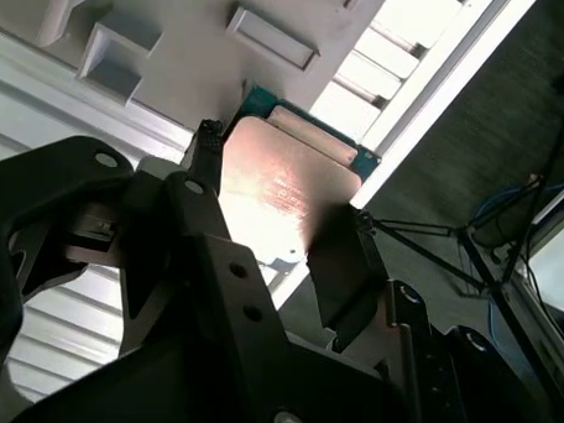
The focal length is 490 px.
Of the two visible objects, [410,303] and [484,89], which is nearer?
[410,303]

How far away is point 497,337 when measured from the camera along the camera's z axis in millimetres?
1694

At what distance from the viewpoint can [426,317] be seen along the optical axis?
11.2 cm

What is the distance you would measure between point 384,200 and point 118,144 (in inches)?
43.55

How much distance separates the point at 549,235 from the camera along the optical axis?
1.287 metres

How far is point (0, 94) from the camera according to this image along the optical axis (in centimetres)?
32.6

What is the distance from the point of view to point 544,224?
50.05 inches

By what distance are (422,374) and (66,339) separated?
449 millimetres

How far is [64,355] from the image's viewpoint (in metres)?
0.471

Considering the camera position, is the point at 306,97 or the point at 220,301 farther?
the point at 306,97

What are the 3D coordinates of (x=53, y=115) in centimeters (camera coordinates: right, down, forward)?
(-16.2, -6.8, 33.6)

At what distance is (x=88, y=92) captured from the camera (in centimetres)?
32.9

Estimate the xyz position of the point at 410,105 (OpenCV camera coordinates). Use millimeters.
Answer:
(87, -72, 345)

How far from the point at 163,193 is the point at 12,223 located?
36 mm

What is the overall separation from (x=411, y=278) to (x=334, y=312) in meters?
1.483

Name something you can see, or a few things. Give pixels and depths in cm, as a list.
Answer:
- cpu [287,183]: 14.6 cm

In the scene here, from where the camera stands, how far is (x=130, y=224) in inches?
4.00

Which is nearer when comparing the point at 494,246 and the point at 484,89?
the point at 484,89
